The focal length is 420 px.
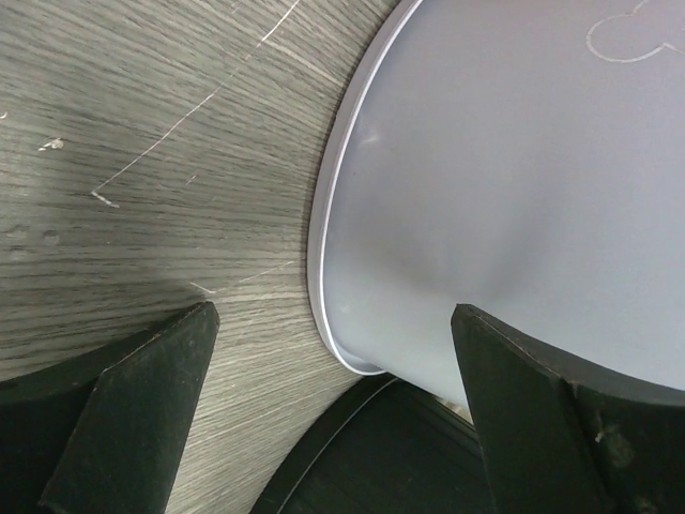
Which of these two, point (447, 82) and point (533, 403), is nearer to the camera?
point (533, 403)

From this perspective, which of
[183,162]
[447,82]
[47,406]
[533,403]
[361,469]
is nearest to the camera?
[47,406]

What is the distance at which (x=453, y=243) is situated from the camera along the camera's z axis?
0.15 meters

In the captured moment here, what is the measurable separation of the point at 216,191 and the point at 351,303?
0.08 meters

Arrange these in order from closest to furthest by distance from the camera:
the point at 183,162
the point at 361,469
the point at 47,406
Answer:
the point at 47,406, the point at 183,162, the point at 361,469

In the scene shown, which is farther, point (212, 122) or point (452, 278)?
point (452, 278)

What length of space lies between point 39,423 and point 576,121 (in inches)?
5.87

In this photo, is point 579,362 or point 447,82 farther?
point 447,82

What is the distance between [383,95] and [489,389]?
11.4cm

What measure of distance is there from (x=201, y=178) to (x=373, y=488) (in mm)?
194

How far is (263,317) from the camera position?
0.18m

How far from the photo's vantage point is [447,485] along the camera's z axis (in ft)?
0.79

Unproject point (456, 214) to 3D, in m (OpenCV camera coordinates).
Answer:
(0.042, -0.017, 0.148)

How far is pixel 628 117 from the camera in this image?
119mm

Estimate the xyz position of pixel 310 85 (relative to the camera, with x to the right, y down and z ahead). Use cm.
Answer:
(-0.9, -6.4, 15.3)

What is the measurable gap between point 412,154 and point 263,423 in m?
0.15

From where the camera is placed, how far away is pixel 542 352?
0.10 meters

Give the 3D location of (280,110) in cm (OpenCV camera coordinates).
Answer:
(-1.9, -5.2, 14.6)

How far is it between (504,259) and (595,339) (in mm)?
37

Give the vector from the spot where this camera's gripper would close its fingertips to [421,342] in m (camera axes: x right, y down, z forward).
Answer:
(0.037, 0.016, 0.026)

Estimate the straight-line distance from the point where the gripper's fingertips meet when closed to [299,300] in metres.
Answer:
0.05

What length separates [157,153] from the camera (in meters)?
0.12

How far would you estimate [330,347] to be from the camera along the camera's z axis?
21.7 centimetres

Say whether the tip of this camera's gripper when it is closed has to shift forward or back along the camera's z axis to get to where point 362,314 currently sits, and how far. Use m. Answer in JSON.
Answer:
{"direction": "forward", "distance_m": 0.041}

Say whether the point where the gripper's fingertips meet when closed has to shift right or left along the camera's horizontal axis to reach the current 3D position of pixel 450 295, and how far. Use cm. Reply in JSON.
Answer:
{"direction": "right", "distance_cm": 4.5}

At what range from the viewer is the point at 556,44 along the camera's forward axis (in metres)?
0.13

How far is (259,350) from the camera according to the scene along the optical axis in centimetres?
18.5
